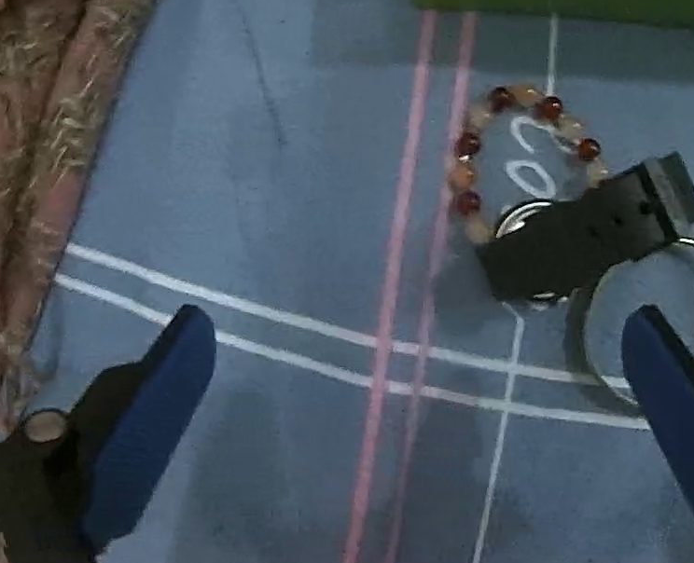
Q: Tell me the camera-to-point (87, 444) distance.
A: 0.077m
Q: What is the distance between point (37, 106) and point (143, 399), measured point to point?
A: 0.155m
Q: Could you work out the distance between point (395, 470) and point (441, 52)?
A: 0.147m
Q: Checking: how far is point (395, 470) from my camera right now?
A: 0.193m
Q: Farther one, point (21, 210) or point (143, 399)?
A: point (21, 210)
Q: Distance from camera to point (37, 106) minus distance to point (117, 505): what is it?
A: 0.112m
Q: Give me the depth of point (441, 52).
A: 0.187m
